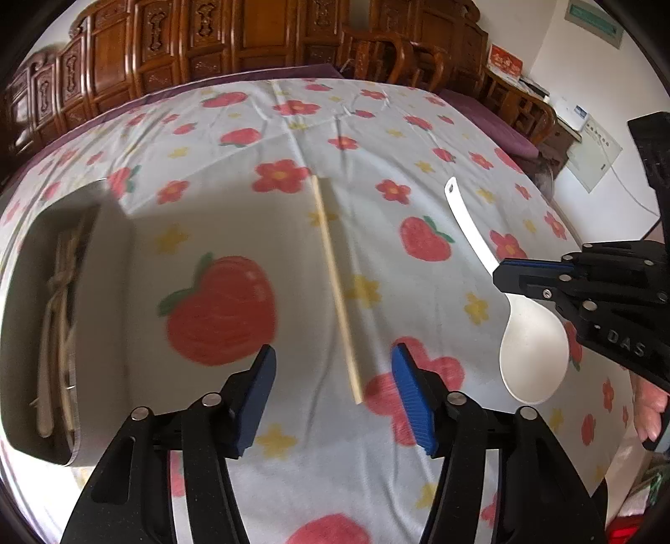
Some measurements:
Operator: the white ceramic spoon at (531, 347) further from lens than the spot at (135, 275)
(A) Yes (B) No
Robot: (B)
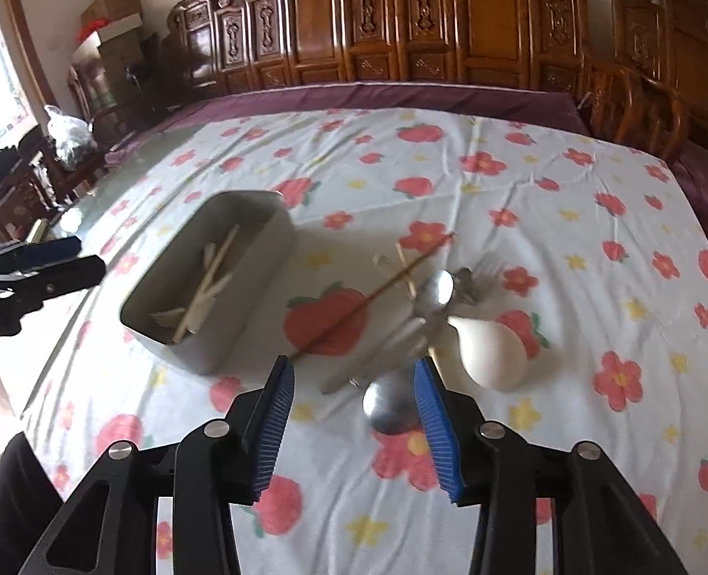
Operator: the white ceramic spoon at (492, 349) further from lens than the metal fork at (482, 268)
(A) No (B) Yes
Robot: (A)
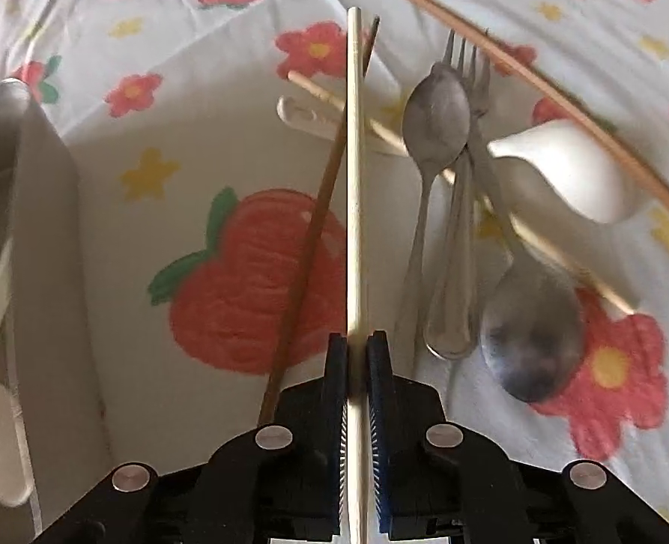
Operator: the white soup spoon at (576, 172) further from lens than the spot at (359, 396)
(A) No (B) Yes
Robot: (B)
